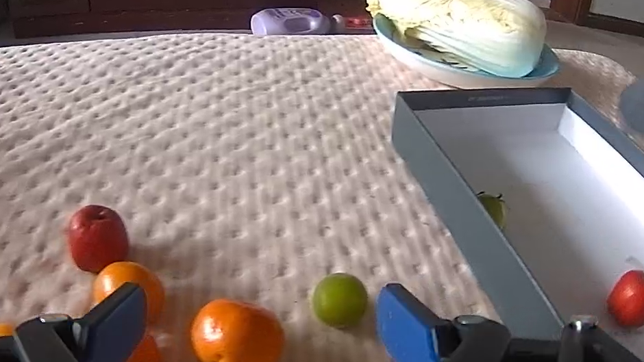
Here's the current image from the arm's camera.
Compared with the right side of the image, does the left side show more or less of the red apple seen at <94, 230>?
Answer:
more
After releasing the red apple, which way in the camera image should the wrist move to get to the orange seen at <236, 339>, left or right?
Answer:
right
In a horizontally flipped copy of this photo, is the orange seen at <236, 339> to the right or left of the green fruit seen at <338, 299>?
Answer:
right
